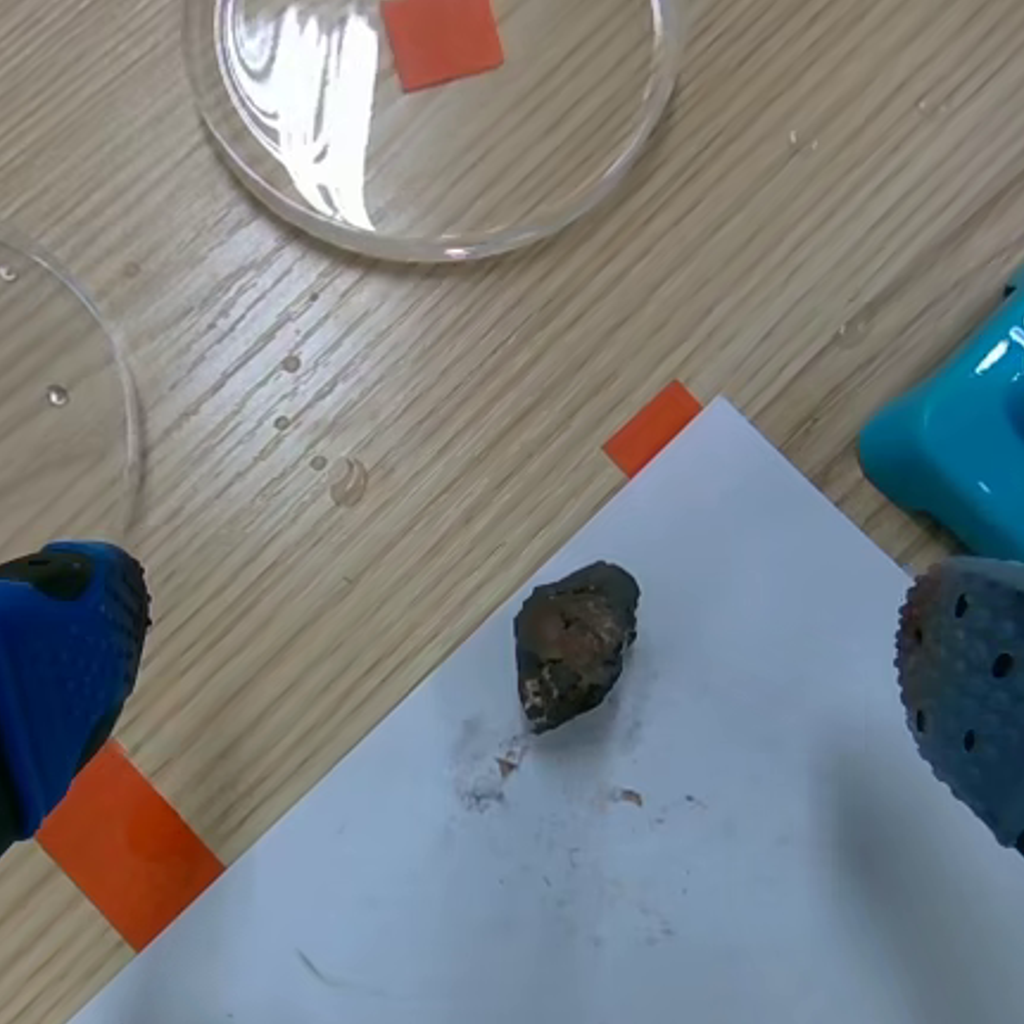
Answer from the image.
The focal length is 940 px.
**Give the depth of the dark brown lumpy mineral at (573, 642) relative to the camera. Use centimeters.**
14.0 centimeters

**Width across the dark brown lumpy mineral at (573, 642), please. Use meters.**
0.020 meters

